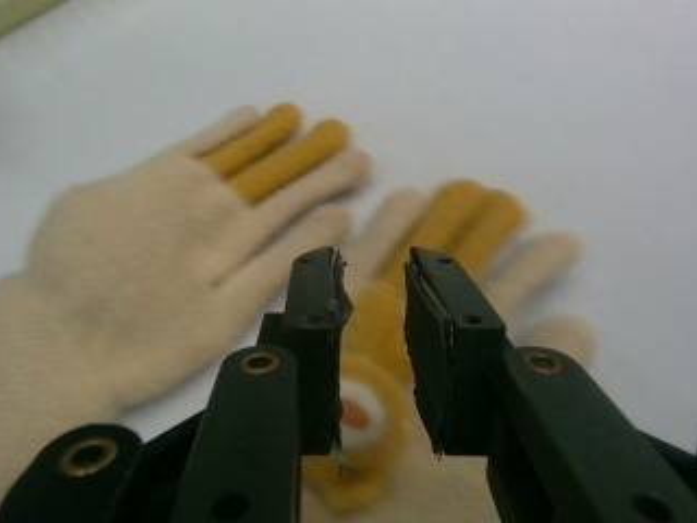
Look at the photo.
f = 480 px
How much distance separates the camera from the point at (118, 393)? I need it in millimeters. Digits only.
160

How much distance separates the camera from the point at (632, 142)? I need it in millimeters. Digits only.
234

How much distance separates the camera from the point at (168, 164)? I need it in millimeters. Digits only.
198

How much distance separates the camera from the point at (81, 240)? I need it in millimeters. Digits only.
169

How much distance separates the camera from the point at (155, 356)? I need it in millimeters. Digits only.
166

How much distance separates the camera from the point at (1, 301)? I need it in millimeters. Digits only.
167

